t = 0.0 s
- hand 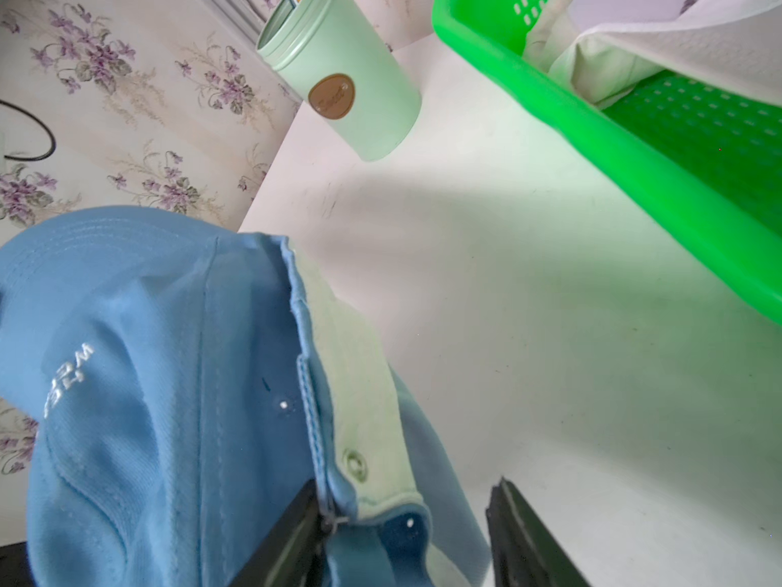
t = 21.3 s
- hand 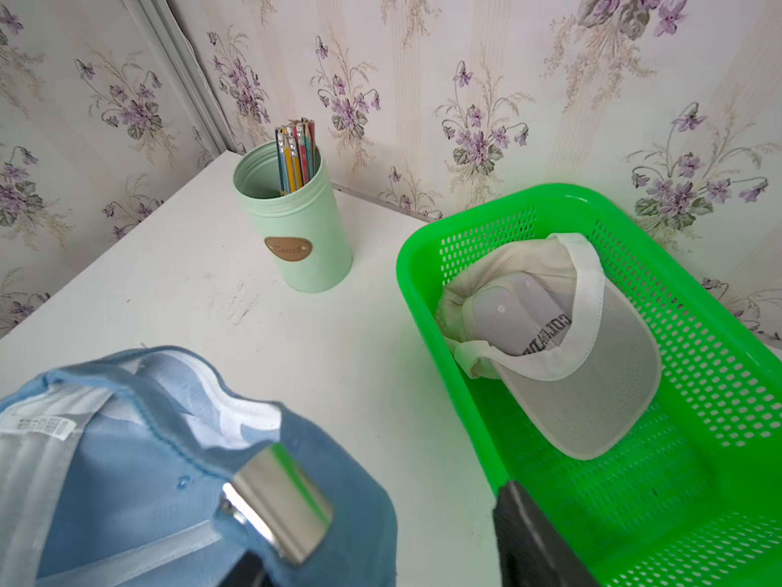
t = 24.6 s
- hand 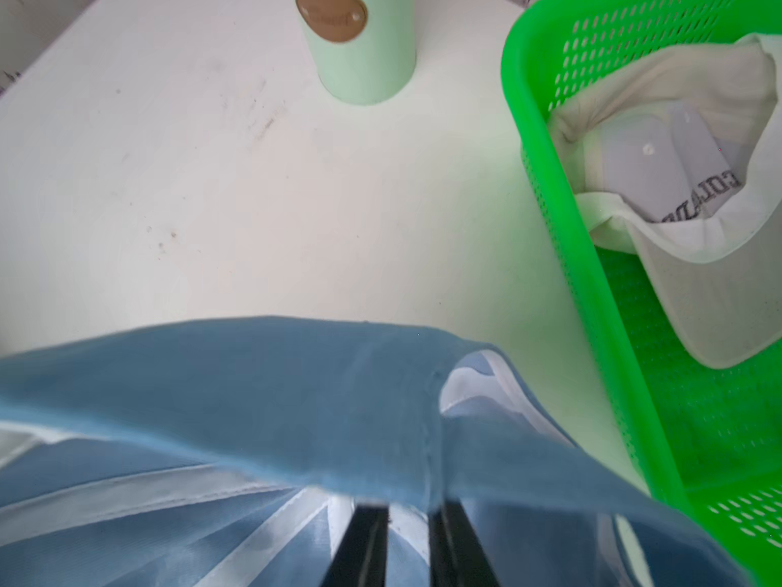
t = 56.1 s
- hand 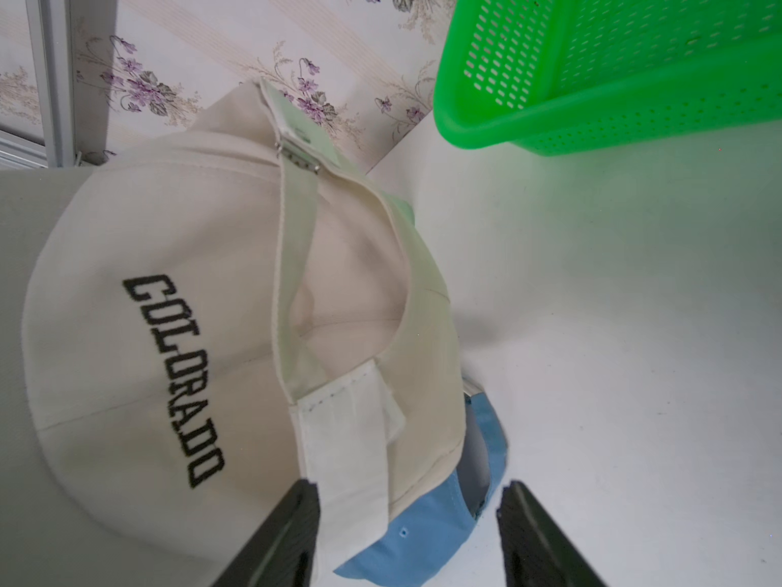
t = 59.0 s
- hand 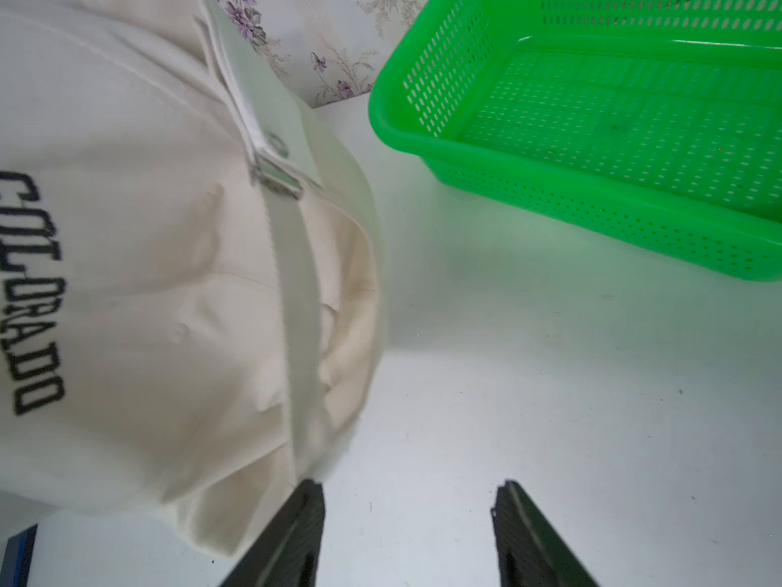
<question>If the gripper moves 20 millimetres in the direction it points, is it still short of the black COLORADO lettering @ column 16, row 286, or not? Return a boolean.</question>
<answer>True</answer>
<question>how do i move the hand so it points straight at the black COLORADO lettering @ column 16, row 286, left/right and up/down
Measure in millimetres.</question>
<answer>Left 143 millimetres and up 37 millimetres</answer>
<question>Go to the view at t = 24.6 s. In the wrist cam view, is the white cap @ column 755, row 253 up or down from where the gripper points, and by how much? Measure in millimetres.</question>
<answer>Up 4 millimetres</answer>
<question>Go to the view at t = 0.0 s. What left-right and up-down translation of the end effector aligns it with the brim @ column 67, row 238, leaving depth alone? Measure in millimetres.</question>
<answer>Left 178 millimetres and up 36 millimetres</answer>
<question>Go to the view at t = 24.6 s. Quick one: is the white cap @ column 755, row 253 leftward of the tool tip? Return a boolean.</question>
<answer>False</answer>
